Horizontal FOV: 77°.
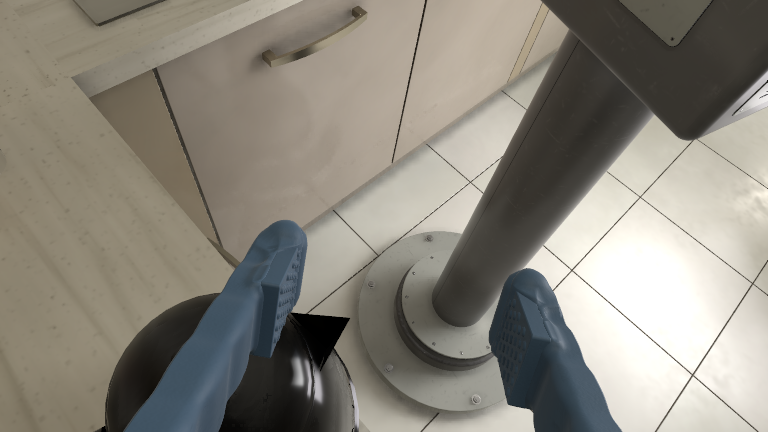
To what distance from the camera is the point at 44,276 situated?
45.9cm

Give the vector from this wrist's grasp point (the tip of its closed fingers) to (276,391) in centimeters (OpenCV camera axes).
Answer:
(-6.1, 6.3, 7.2)

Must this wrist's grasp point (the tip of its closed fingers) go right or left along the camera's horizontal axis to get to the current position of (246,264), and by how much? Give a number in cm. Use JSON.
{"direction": "left", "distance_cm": 4.7}

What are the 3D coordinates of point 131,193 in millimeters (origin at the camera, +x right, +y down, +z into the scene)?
(-268, -24, 515)

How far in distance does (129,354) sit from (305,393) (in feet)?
0.309

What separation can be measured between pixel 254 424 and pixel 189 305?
7.7 cm

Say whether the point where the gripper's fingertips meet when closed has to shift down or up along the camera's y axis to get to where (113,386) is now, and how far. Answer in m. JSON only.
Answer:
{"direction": "down", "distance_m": 0.061}

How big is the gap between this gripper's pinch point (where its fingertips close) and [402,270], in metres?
1.293

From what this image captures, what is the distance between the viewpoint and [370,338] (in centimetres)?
134.2

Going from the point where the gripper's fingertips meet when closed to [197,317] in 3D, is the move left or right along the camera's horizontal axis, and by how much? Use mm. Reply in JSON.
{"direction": "left", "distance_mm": 106}

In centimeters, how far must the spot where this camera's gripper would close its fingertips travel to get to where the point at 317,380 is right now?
12.4

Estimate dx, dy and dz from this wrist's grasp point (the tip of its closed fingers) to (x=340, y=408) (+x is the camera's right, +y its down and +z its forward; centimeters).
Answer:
(-3.3, 9.5, 13.1)

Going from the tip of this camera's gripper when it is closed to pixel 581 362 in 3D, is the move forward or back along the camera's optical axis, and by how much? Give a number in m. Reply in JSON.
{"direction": "back", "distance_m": 0.042}

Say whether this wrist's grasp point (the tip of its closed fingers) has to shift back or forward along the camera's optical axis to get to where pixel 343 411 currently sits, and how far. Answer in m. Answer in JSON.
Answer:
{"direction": "forward", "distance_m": 0.136}

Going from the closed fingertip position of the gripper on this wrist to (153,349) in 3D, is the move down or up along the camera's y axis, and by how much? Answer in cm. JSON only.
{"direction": "down", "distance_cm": 4.3}

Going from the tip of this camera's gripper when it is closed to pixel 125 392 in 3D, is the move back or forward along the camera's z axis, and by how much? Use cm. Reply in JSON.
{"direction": "forward", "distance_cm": 6.7}

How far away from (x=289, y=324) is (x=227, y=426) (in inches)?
2.41

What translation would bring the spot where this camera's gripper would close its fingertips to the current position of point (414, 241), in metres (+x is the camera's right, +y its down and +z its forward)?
(0.089, 0.054, 1.340)

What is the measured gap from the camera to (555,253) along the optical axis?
160.3cm

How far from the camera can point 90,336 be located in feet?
1.431
